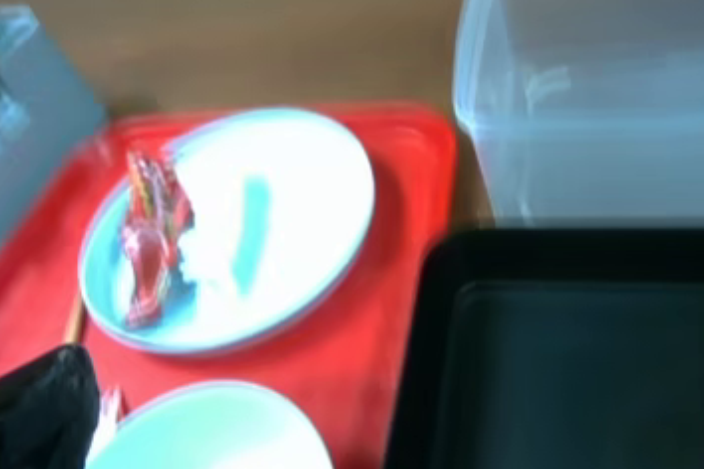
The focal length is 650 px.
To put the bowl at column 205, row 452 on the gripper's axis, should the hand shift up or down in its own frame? down
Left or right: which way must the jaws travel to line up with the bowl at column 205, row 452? left
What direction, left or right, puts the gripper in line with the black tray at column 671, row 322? right
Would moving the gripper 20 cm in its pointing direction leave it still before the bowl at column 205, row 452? no
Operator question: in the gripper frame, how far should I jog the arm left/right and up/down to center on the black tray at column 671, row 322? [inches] right by 4.9 in / down by 5.2 in
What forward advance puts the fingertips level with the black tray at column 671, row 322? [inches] 6.6 in
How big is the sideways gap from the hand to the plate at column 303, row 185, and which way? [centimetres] left by 6.9 cm
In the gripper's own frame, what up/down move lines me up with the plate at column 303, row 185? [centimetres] down by 12.9 cm
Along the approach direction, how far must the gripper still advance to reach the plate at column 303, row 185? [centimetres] 29.7 cm
